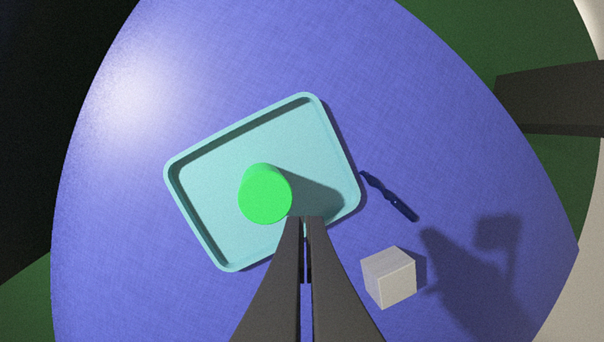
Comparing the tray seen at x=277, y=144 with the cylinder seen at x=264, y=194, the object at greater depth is the tray.
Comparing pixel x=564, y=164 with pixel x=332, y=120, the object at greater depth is pixel x=564, y=164.
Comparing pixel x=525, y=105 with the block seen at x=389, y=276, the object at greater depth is pixel x=525, y=105.
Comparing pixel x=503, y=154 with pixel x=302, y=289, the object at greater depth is pixel x=503, y=154.
